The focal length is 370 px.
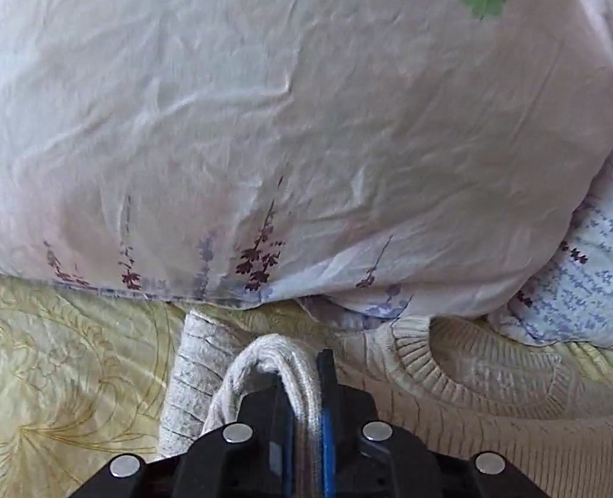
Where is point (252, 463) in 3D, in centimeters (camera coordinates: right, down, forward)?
(-1.2, 4.8, 7.1)

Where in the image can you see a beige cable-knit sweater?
(518, 419)

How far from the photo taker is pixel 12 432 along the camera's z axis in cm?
11.3

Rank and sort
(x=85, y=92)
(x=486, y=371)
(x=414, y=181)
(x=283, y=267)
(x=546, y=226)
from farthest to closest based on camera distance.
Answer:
(x=486, y=371), (x=546, y=226), (x=283, y=267), (x=414, y=181), (x=85, y=92)

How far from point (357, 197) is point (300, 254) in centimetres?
4.3

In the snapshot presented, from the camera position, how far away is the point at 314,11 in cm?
10.1

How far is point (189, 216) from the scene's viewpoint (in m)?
0.145

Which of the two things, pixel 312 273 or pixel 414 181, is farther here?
pixel 312 273

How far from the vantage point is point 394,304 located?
8.73 inches

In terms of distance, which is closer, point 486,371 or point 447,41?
point 447,41

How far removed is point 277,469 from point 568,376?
0.334 meters

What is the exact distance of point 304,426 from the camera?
0.088 meters

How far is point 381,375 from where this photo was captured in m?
0.214

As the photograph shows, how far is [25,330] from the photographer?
15.6 centimetres

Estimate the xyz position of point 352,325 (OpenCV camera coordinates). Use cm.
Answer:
(3.1, 5.1, 23.8)

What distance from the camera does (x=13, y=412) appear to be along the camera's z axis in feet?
0.398

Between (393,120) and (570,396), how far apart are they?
306 millimetres

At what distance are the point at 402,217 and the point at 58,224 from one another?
0.156 meters
